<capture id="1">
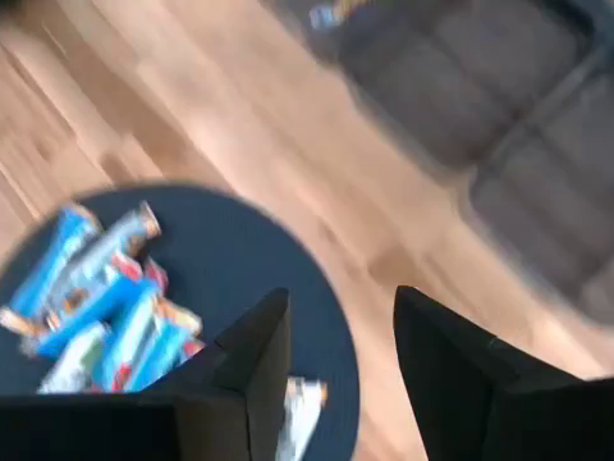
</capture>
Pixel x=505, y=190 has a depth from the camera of thirty-five centimetres.
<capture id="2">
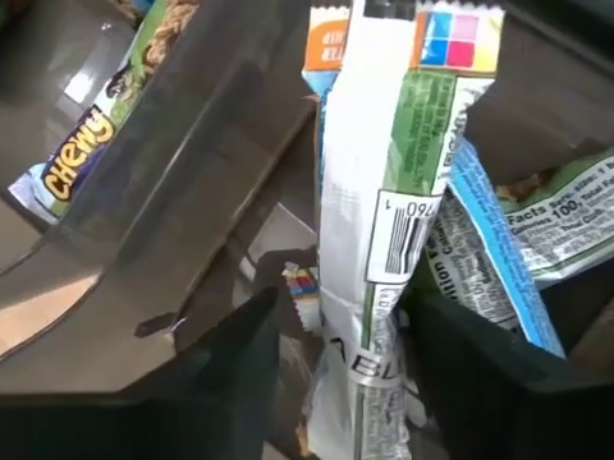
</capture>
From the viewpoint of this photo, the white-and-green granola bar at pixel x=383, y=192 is nine centimetres away.
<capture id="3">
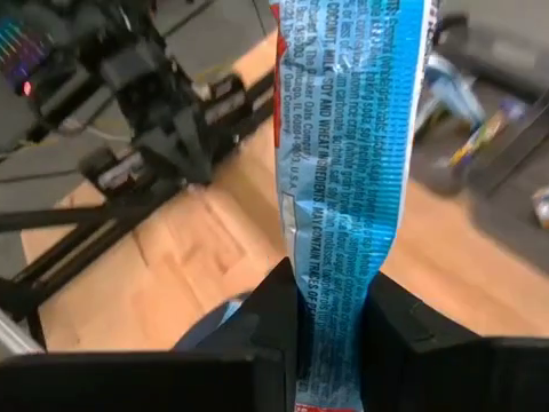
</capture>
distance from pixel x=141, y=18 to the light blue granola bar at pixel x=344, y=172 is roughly thirty-seven centimetres
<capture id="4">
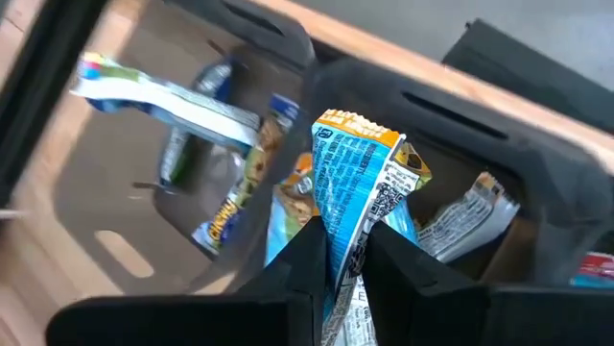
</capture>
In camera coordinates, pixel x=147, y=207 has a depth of thirty centimetres.
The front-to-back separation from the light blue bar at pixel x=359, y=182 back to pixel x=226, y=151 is eighteen centimetres.
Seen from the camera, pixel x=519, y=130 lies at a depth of thirteen centimetres.
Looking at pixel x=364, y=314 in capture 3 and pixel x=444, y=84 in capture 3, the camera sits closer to pixel x=364, y=314 in capture 3.
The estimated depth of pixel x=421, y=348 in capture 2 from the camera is nine centimetres.
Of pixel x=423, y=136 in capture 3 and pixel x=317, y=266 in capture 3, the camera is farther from pixel x=423, y=136 in capture 3.
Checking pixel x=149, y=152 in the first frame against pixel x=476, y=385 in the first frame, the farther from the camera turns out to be pixel x=149, y=152 in the first frame.
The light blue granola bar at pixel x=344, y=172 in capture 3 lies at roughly seven centimetres from the camera.
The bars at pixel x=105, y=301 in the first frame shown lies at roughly thirty-seven centimetres from the camera.
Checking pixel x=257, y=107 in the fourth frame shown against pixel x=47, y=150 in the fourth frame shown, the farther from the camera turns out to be pixel x=47, y=150 in the fourth frame shown.
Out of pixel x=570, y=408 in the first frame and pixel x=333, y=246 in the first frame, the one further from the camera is pixel x=333, y=246 in the first frame.
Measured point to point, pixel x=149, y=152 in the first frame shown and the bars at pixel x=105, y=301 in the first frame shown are fifteen centimetres apart.
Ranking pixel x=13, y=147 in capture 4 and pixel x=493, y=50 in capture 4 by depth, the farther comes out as pixel x=493, y=50 in capture 4.
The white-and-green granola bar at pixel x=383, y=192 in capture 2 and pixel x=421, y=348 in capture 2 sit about four centimetres from each other.
